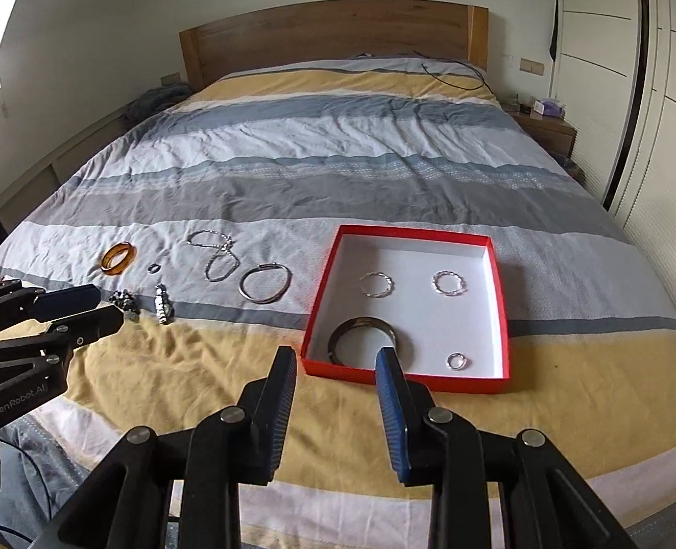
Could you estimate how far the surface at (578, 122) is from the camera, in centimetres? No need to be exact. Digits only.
120
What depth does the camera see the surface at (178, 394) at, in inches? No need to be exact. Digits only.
12
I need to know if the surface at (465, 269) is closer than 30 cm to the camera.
No.
